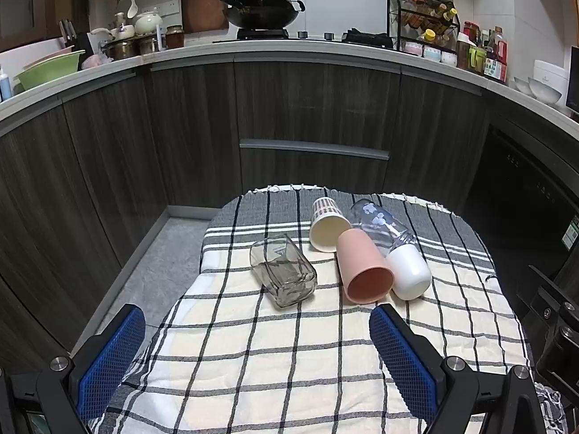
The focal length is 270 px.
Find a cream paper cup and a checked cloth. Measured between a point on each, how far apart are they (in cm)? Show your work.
Cream paper cup: pixel (330, 222), depth ≈ 43.3 cm
Checked cloth: pixel (246, 399), depth ≈ 27.0 cm
Gap in the image plane ≈ 24.4 cm
Depth gap = 43.3 − 27.0 = 16.3 cm
Distance = √(gap in the image plane² + depth gap²) = √(24.4² + 16.3²) = 29.3 cm
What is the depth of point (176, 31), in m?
1.11
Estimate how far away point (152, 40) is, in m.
1.12
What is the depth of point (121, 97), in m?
0.81
